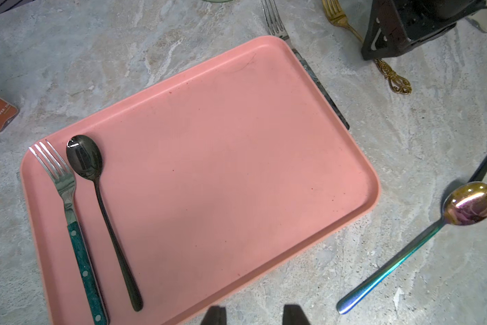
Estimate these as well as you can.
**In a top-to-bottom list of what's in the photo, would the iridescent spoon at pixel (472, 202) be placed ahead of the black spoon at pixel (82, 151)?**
no

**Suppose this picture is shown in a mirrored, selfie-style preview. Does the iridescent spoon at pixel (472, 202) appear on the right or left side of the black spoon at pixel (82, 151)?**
left

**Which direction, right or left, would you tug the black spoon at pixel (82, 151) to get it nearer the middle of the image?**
right

